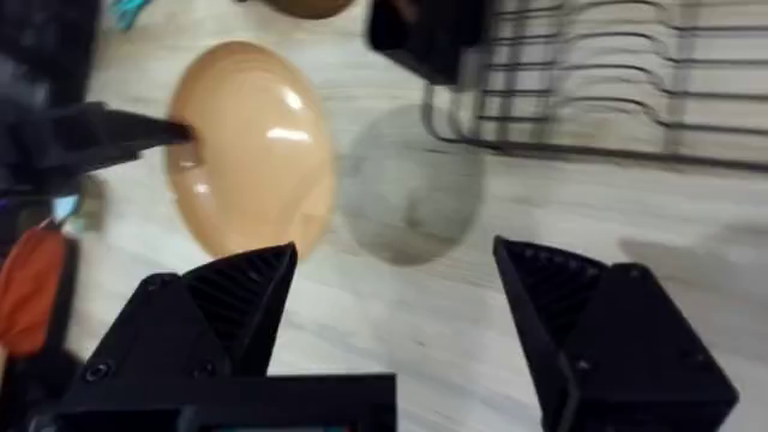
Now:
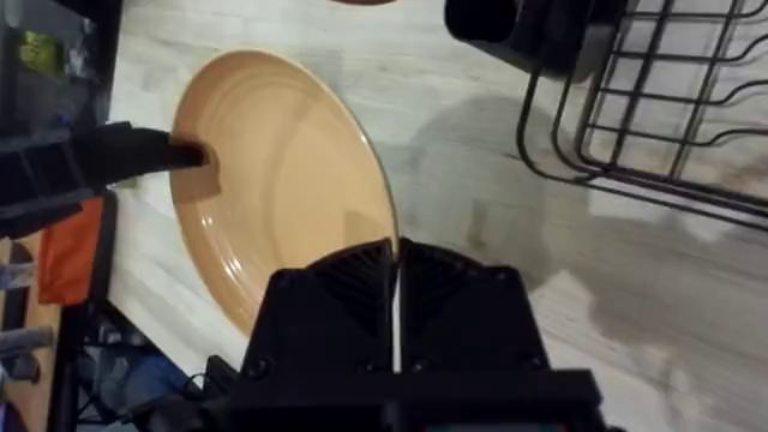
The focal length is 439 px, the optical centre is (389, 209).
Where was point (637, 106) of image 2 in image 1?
[508, 100]
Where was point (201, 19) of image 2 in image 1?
[168, 77]
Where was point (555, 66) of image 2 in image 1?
[444, 74]
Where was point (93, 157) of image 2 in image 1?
[117, 124]
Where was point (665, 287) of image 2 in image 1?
[547, 227]
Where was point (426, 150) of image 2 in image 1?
[366, 156]
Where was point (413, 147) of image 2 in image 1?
[355, 155]
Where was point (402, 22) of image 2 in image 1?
[340, 62]
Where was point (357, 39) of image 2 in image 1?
[305, 78]
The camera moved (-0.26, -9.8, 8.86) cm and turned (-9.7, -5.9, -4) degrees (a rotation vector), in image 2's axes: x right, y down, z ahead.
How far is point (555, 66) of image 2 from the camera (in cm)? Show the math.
Match in image 1: (444, 74)
Lens distortion: small
Without the rotation = (444, 74) rotated by (9.7, 5.9, 4) degrees = (509, -10)
Shift in y = -10 - 66 = -76 px
Pixels from centre = -10 - 209 = -219 px
Depth = (focal length * move down - pixels from centre * move ahead) / shift = (439 * (-9.8) - (-219) * 8.86) / (-76) = (-4302.2 - (-1940.34)) / (-76) = -2361.86 / (-76) = 31.1 cm
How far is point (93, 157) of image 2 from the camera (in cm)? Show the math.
Match in image 1: (117, 124)
Lens distortion: small
Without the rotation = (117, 124) rotated by (9.7, 5.9, 4) degrees = (173, 33)
Shift in y = 33 - 157 = -124 px
Pixels from centre = 33 - 209 = -176 px
Depth = (focal length * move down - pixels from centre * move ahead) / shift = (439 * (-9.8) - (-176) * 8.86) / (-124) = (-4302.2 - (-1559.36)) / (-124) = -2742.84 / (-124) = 22.1 cm
